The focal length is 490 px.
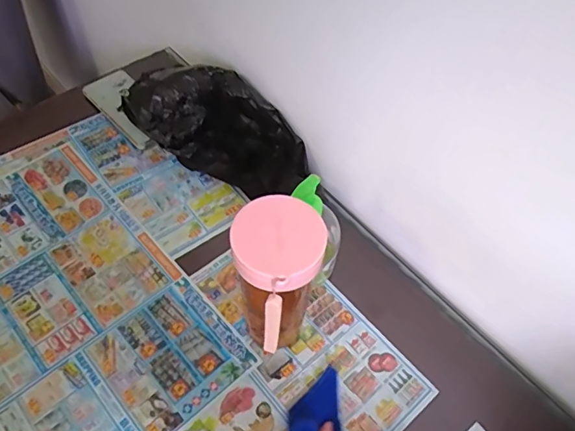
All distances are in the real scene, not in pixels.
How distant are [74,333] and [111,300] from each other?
0.055 metres

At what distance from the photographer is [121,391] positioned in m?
0.533

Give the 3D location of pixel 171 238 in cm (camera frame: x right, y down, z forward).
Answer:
(-15.3, 3.1, 64.8)

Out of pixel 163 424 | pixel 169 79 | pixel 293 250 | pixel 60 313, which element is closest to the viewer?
pixel 293 250

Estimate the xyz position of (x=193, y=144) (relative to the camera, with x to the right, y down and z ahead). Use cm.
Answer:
(-13.8, -10.4, 71.9)

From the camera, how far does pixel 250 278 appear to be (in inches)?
16.16

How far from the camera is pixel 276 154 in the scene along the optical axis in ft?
2.283

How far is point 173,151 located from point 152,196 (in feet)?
0.237

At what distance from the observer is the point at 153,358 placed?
21.90 inches

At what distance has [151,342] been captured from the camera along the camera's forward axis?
22.33 inches

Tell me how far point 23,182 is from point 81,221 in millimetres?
118

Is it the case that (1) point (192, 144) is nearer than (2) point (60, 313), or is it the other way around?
(2) point (60, 313)

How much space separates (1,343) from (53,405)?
104 millimetres

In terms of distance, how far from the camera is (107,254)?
2.084ft

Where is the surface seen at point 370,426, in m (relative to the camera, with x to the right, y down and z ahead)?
(0.089, 0.225, 0.522)

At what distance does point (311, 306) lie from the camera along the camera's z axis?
60.4cm

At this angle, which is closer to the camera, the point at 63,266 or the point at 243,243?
the point at 243,243

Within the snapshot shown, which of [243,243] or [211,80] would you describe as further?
[211,80]

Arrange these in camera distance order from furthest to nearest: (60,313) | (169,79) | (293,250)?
(169,79) > (60,313) > (293,250)

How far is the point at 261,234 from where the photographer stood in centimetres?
41.7

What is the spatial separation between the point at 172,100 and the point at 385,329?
1.384 feet

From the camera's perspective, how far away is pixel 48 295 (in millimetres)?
598

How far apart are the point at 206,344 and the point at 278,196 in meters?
0.229
